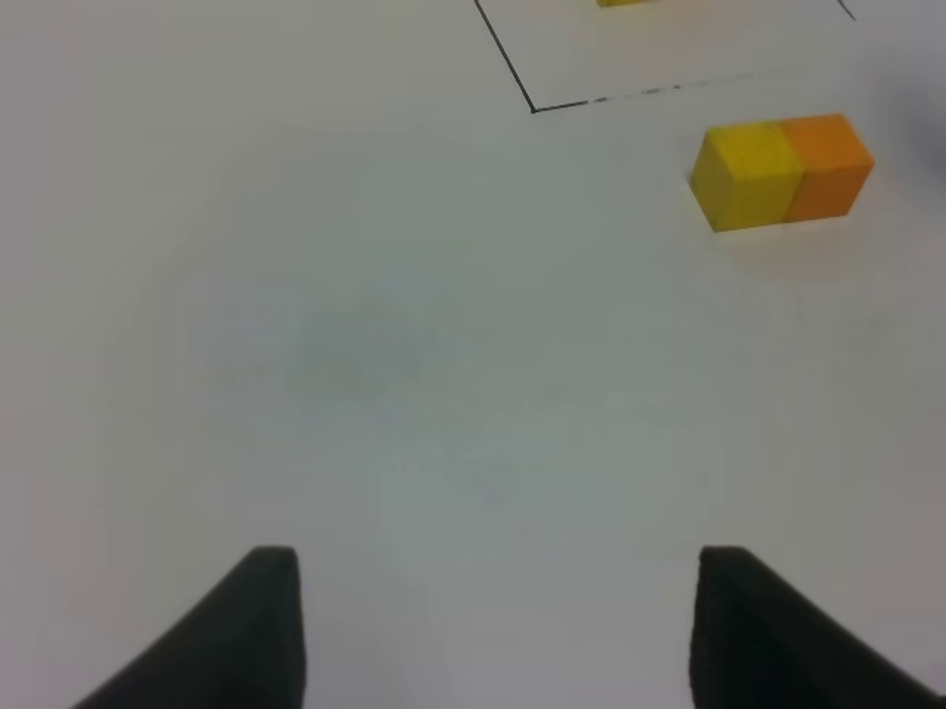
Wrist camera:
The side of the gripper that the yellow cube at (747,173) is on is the right.
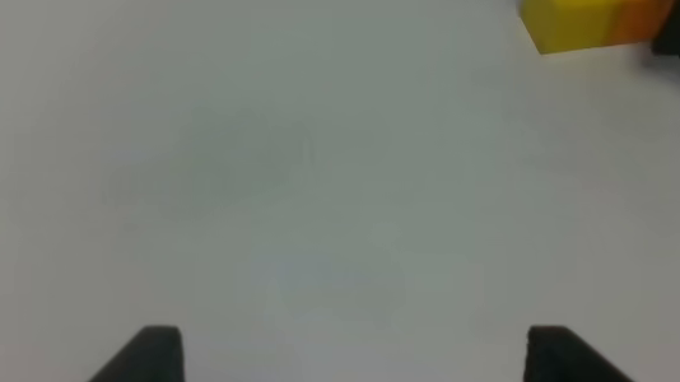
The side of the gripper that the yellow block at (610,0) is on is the right.
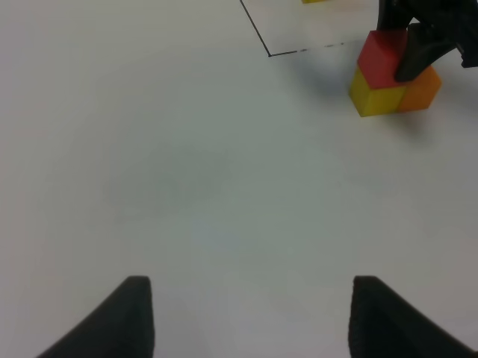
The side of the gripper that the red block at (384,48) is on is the right.
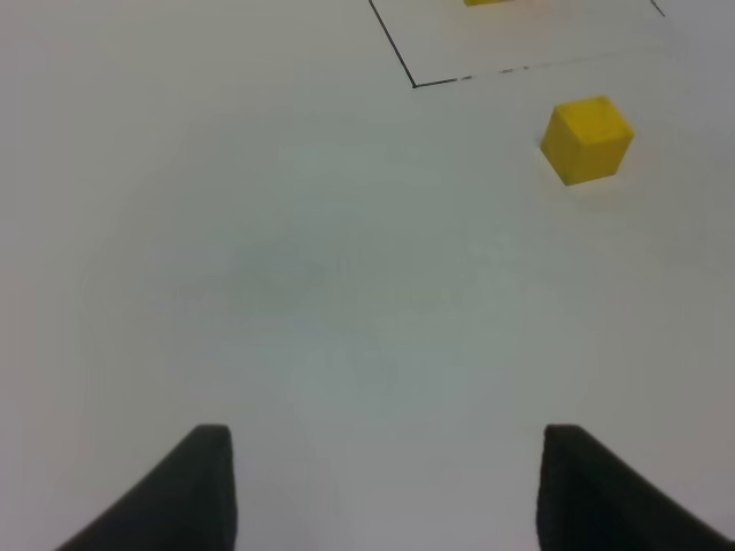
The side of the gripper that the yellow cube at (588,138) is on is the right.
